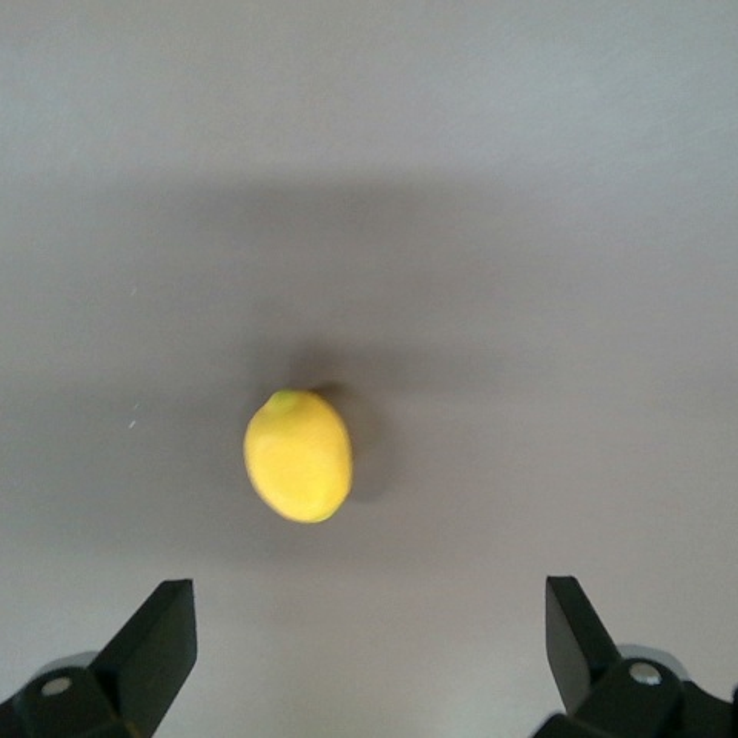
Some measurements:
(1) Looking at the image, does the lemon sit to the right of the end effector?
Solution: No.
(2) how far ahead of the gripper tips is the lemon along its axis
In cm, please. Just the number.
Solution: 20.3
